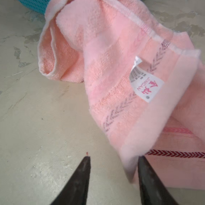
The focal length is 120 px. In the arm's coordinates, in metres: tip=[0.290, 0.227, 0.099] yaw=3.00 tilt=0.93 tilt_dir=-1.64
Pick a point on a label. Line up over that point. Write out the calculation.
Label: pixel (147, 83)
Where the gripper would land: (119, 162)
Error right in the picture ≈ 0.033 m
Error up in the picture ≈ 0.063 m
Picture right, in the arm's axes = (cos(yaw), sin(yaw)) = (cos(3.00), sin(3.00)) = (-0.990, 0.141)
Picture up, in the arm's axes = (-sin(yaw), cos(yaw)) = (-0.141, -0.990)
Move = error right × picture right + error up × picture up = 0.033 × (-0.990, 0.141) + 0.063 × (-0.141, -0.990) = (-0.042, -0.058) m
Target = tip + move = (0.290, 0.227) + (-0.042, -0.058) = (0.248, 0.169) m
Length of the move = √((-0.042)² + (-0.058)²) = 0.072 m
Lined up before the move (within 0.02 m)? 0.072 ≥ 0.02, so no
